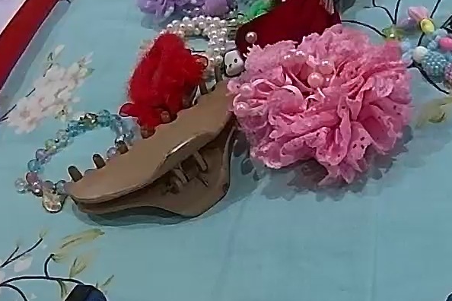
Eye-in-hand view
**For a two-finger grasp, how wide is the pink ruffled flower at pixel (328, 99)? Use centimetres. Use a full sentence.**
The real-world width of the pink ruffled flower at pixel (328, 99) is close to 8.3 centimetres.

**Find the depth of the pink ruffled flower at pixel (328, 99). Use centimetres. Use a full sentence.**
The distance between the lens and the pink ruffled flower at pixel (328, 99) is 20.6 centimetres.

